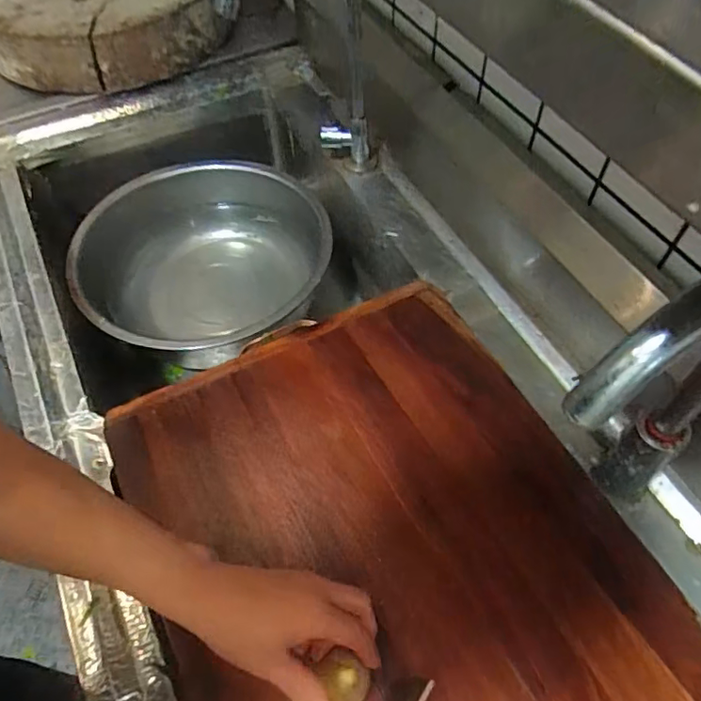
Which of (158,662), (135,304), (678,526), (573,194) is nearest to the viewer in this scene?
(158,662)

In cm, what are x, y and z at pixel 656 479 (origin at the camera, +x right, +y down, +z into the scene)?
(30.2, 12.7, 51.8)

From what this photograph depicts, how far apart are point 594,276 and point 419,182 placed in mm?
326

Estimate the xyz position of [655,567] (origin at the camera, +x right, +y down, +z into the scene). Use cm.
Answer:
(26.0, 18.5, 44.3)

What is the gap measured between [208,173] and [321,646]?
2.493 feet

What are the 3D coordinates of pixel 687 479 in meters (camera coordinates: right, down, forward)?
(0.331, 0.127, 0.515)

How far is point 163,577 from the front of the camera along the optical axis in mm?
342

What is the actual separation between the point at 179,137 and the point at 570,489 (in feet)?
2.550

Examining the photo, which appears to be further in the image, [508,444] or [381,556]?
[508,444]

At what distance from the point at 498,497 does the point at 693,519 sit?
190 millimetres

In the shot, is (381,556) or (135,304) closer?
(381,556)

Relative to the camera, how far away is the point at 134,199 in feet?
2.968

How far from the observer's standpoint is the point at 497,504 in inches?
19.22

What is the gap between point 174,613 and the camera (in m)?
0.347

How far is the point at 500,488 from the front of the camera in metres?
0.499

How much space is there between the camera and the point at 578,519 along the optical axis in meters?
0.477

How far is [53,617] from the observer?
1115 millimetres

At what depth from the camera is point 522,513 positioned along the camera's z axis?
48.2 cm

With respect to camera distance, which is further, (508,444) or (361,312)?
(361,312)

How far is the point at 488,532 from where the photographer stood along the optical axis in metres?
0.473

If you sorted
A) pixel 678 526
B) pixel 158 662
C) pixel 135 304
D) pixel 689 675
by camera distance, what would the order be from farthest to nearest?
pixel 135 304 > pixel 678 526 > pixel 158 662 > pixel 689 675

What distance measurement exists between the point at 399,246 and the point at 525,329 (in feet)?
0.718

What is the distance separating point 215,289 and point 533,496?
2.014ft
